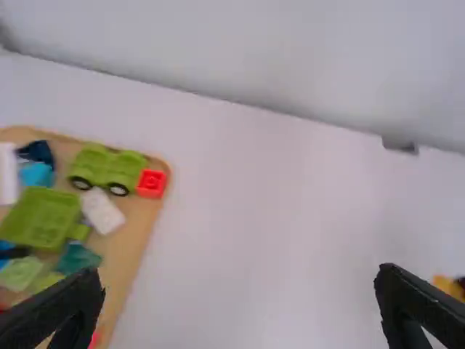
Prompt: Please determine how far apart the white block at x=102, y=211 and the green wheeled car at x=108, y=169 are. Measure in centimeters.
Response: Roughly 5.9 centimeters

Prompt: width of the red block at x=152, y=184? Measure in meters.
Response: Roughly 0.036 meters

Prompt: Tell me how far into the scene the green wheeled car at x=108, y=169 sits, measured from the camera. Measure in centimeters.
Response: Roughly 37.5 centimeters

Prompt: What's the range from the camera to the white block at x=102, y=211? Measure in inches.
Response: Roughly 13.8 inches

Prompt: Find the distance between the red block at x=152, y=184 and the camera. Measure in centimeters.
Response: Roughly 37.3 centimeters

